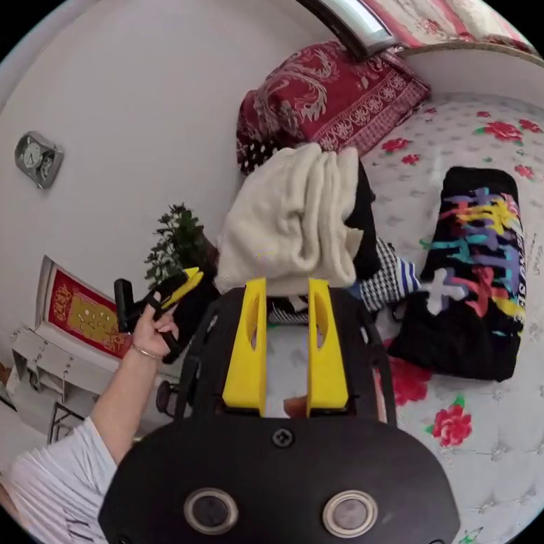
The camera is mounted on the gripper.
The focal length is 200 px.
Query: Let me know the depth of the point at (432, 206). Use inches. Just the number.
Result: 17.8
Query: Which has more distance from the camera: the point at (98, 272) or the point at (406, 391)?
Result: point at (98, 272)
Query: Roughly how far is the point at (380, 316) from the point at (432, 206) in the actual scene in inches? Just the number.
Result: 14.8
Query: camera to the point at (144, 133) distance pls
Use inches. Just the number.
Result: 36.4
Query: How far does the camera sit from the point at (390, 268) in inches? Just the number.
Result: 14.8
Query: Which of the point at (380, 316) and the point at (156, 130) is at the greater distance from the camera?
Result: point at (156, 130)
